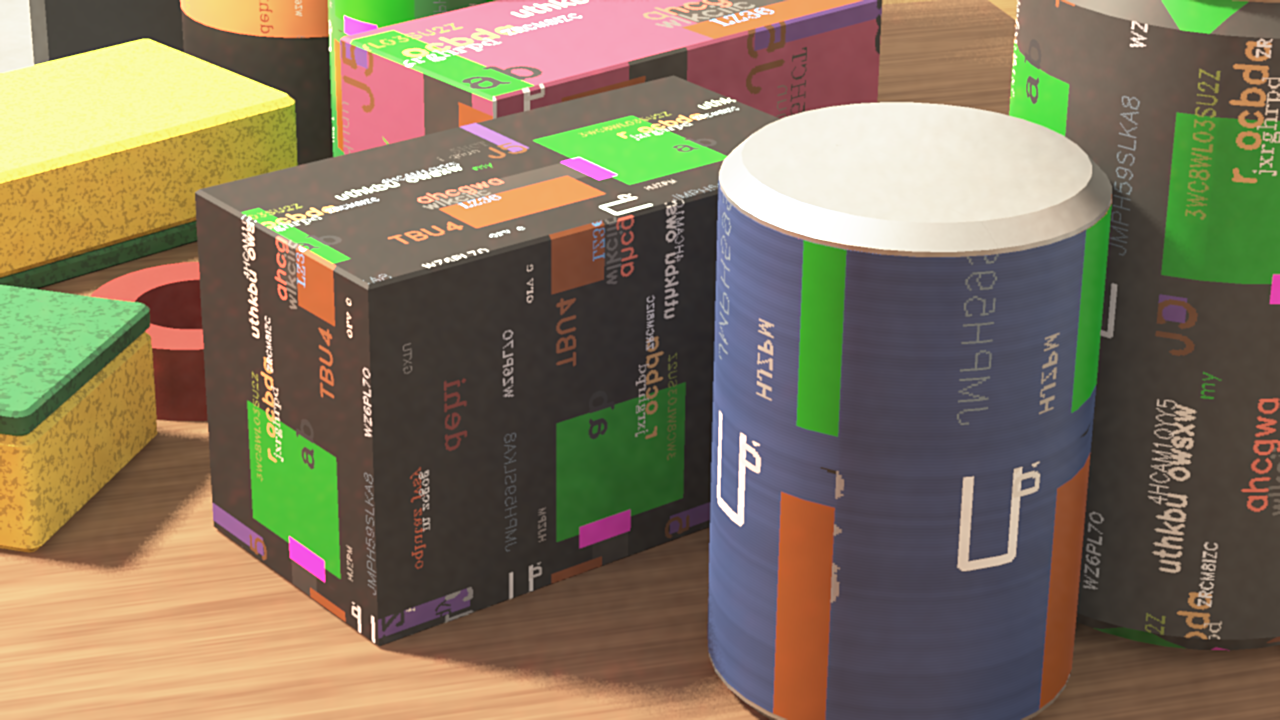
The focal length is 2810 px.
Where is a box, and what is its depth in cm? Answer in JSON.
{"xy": [469, 353], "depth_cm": 56.7}
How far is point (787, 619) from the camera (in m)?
0.537
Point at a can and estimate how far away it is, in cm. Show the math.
Pixel: (903, 412)
Opposite edges: (713, 408), (1092, 417)
Size in the image = sqrt((1092 - 713)^2 + (417 - 408)^2) = 379 px
Physical size: about 7.2 cm
Distance = focal length * physical size / size in the image = 2810 * 7.2 / 379 = 53.4 cm
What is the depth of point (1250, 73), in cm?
52.5
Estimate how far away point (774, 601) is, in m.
0.538
